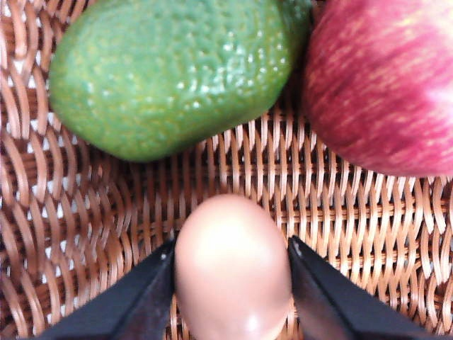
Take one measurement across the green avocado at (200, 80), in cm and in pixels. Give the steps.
Actual span ≈ 6.7 cm
Endpoints: (49, 80), (285, 80)
Apparent span = 285 - 49 = 236 px
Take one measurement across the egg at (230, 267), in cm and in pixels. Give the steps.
Actual span ≈ 3.8 cm
Endpoints: (175, 267), (289, 267)
Apparent span = 289 - 175 = 114 px
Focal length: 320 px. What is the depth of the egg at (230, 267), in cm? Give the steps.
Distance from the camera = focal length × actual span / apparent span = 320 × 3.8 / 114 = 10.7 cm
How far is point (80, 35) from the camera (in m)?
0.082
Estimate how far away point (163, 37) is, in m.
0.079
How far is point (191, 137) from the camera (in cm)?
9.6
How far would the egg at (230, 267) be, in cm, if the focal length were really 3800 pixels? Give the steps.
Distance from the camera = focal length × actual span / apparent span = 3800 × 3.8 / 114 = 126.7 cm
